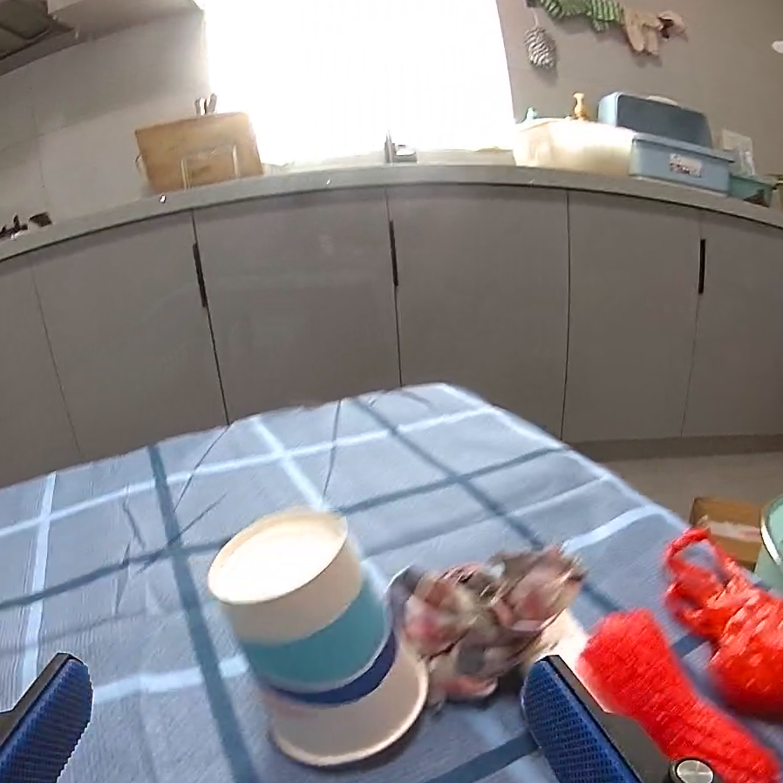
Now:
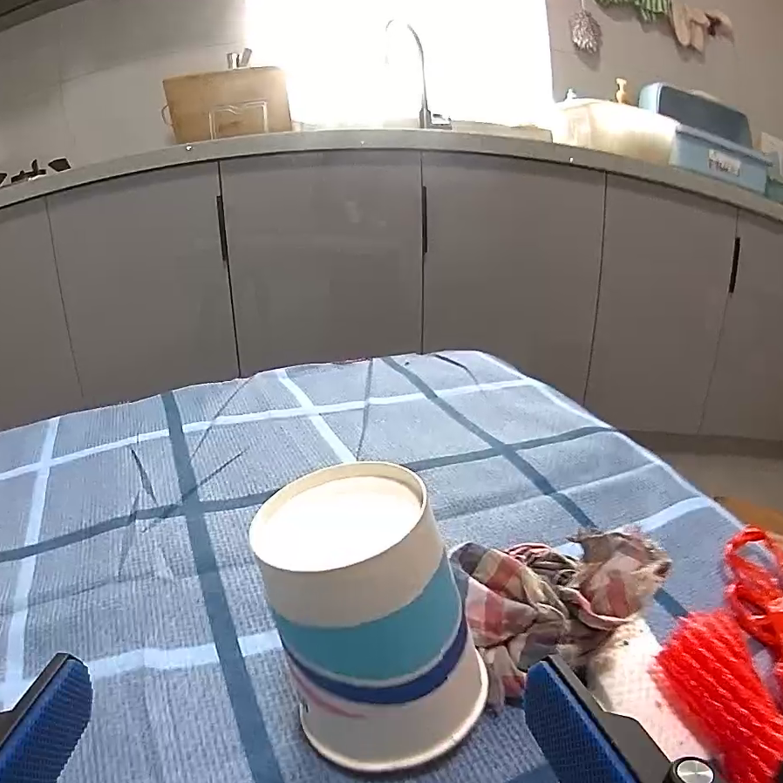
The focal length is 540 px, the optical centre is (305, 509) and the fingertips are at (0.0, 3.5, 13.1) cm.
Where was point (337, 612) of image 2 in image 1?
[280, 633]
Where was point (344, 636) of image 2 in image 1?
[288, 652]
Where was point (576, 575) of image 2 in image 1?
[500, 589]
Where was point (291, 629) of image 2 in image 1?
[250, 649]
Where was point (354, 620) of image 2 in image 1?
[293, 638]
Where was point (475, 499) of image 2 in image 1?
[429, 527]
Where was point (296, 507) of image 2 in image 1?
[243, 553]
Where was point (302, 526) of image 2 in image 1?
[247, 566]
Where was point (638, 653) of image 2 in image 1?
[570, 653]
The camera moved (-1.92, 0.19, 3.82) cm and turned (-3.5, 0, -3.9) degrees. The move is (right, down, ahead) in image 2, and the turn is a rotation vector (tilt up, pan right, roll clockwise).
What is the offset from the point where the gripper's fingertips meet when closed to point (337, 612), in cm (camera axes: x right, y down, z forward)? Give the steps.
Same point in image 1: (280, 633)
Lens distortion: small
Without the rotation = (280, 633) rotated by (3.5, 0, 3.9) degrees = (273, 597)
Disparity in x = 273 - 337 = -64 px
Pixels from centre = 273 - 305 = -32 px
Depth = (focal length · move right - pixels from centre · move ahead) / disparity = (540 · (-1.92) - (-32) · 3.82) / (-64) = (-1036.8 - (-122.24)) / (-64) = -914.56 / (-64) = 14.3 cm
Right of the camera = (x - centre x) · depth / focal length = (337 - 305) · 14.3 / 540 = 0.8 cm
Down from the camera = (y - centre y) · depth / focal length = (612 - 509) · 14.3 / 540 = 2.7 cm
Offset = (right, down, depth) - fingertips = (0.8, 2.7, 14.3) - (0.0, 3.5, 13.1) = (0.8, -0.8, 1.2) cm
Between the fingers? maybe
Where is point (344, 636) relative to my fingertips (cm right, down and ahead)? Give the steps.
Same point in image 1: (288, 652)
Lens distortion: small
Without the rotation = (288, 652) rotated by (3.5, 0, 3.9) degrees = (280, 616)
Disparity in x = 280 - 344 = -64 px
Pixels from centre = 280 - 305 = -25 px
Depth = (focal length · move right - pixels from centre · move ahead) / disparity = (540 · (-1.92) - (-25) · 3.82) / (-64) = (-1036.8 - (-95.5)) / (-64) = -941.3 / (-64) = 14.7 cm
Right of the camera = (x - centre x) · depth / focal length = (344 - 305) · 14.7 / 540 = 1.1 cm
Down from the camera = (y - centre y) · depth / focal length = (636 - 509) · 14.7 / 540 = 3.5 cm
Offset = (right, down, depth) - fingertips = (1.1, 3.5, 14.7) - (0.0, 3.5, 13.1) = (1.1, 0.0, 1.6) cm
Between the fingers? no
